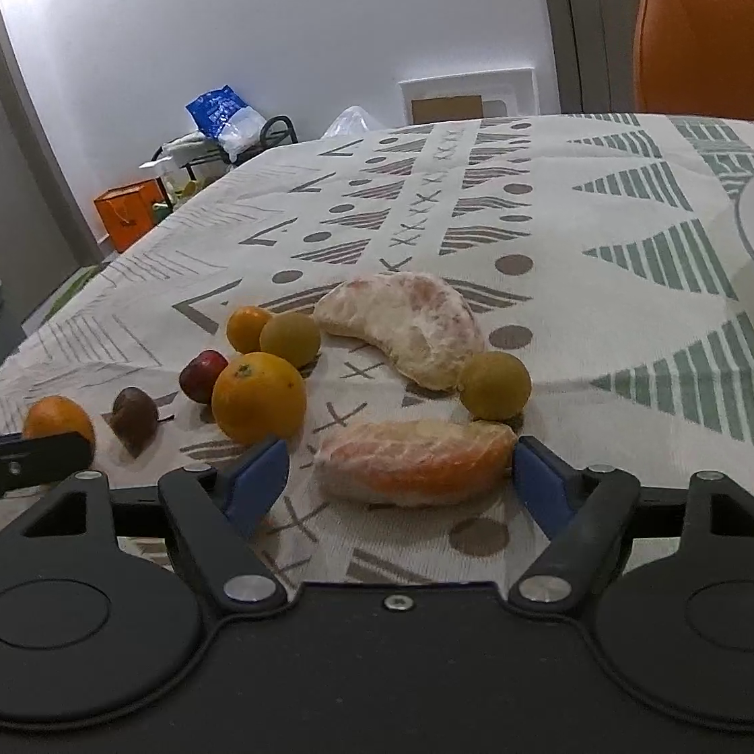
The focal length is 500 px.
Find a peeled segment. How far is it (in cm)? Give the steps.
Position in the image: (408, 314)
Endpoints: (385, 353), (430, 274)
Span in the image = √((430 − 385)² + (353 − 274)²) = 91 px
Physical span ≈ 4.1 cm
Distance = focal length × physical span / span in the image = 500 × 4.1 / 91 = 22.5 cm
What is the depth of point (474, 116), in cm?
156.4
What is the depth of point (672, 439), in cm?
15.3
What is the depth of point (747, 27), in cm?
48.4
